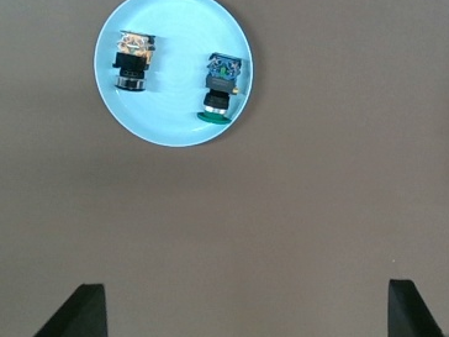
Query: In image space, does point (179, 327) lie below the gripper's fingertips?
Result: Yes.
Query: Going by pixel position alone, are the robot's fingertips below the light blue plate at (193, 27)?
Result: Yes.
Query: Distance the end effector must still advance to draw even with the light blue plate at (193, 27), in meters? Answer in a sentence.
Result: To be level with the light blue plate at (193, 27), the gripper must still advance 0.40m.
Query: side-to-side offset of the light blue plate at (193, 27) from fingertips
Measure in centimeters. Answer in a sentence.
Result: With respect to the gripper tips, the lateral displacement of the light blue plate at (193, 27) is 9cm left.
